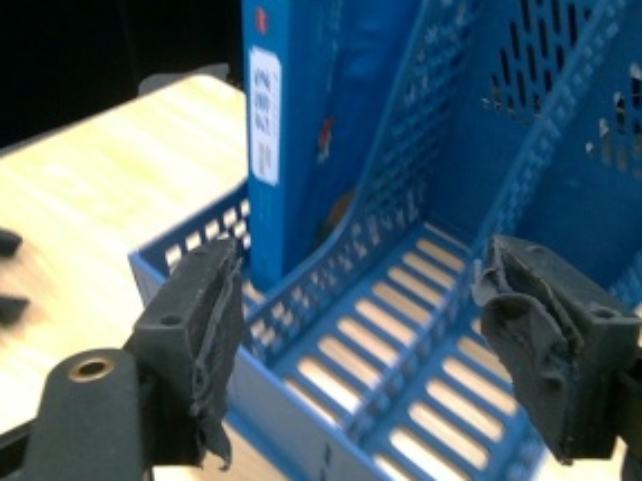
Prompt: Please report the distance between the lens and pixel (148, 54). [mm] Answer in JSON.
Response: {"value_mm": 1560}

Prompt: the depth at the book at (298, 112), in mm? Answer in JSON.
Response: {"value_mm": 273}

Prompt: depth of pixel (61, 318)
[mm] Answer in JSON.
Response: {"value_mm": 374}

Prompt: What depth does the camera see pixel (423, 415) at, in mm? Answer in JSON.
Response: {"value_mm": 340}

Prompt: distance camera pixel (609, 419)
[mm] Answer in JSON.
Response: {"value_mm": 73}

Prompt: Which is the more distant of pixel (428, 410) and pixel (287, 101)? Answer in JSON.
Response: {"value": "pixel (428, 410)"}

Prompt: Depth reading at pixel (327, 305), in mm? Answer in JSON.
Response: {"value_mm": 381}

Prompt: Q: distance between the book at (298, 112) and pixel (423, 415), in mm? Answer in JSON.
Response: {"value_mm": 222}

